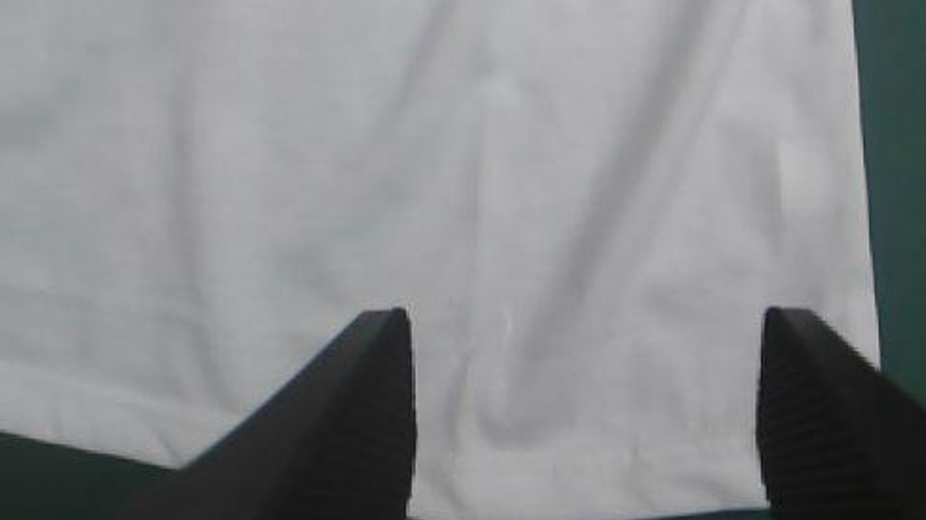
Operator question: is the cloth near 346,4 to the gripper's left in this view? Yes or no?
yes
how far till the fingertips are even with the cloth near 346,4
Roughly 17.4 cm ahead of the tips.
